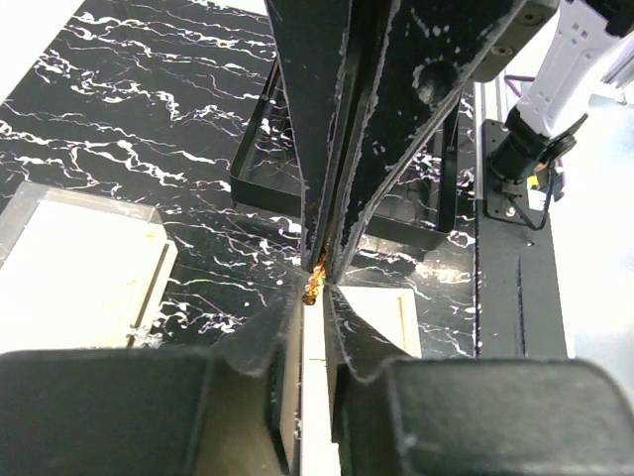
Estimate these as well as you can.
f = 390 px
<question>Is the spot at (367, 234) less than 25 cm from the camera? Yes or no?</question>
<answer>No</answer>
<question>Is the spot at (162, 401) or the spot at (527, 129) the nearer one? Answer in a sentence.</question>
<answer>Between the spot at (527, 129) and the spot at (162, 401), the nearer to the camera turns out to be the spot at (162, 401).</answer>
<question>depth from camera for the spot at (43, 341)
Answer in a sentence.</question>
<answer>The spot at (43, 341) has a depth from the camera of 37.6 cm.</answer>
